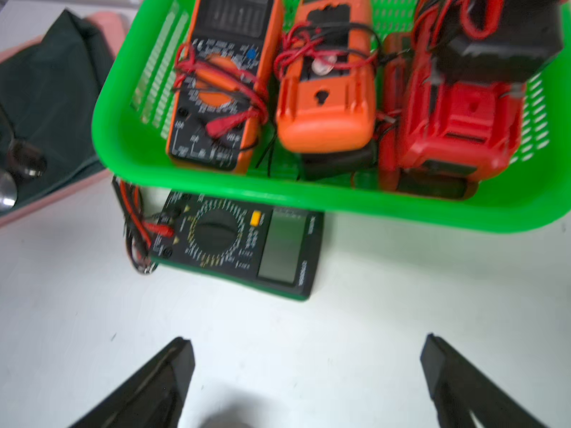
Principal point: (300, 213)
Relative to the point where the closed fingertips meet, find the position of the orange multimeter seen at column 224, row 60 along the camera axes x right, y up, z forward. Give the answer in centimetres.
[-7.4, 17.9, 12.1]
